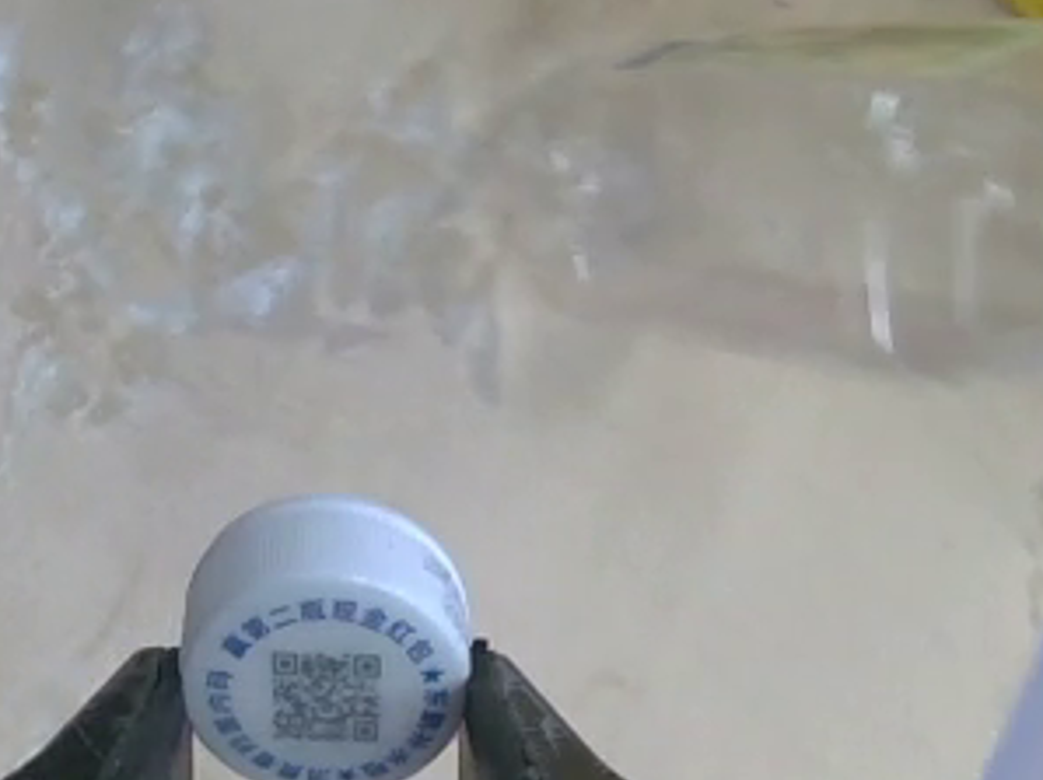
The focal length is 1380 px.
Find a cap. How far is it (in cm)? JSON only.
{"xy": [323, 648], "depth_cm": 13.2}
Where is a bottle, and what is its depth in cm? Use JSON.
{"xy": [1016, 194], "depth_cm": 30.3}
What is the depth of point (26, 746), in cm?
42.8
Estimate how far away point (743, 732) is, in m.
0.58
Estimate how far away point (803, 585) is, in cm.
57.4
